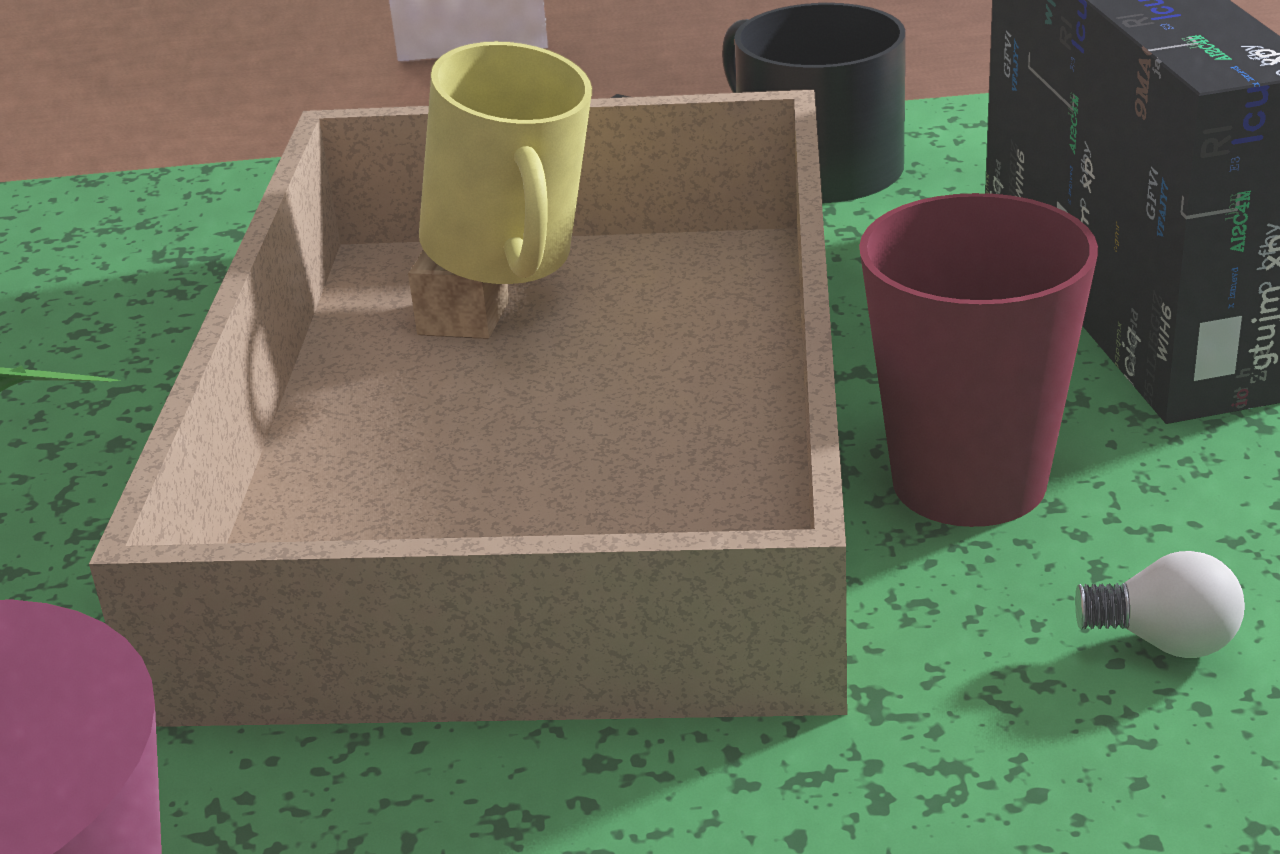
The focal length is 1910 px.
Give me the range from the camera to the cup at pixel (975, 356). about 0.71 metres
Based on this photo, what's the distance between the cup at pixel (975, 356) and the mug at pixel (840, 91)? about 0.31 metres
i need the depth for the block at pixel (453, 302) about 0.91 metres
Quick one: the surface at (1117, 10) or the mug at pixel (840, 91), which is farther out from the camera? the mug at pixel (840, 91)
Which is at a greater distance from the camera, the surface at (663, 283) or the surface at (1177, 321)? the surface at (663, 283)
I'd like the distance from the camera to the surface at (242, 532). about 0.79 metres
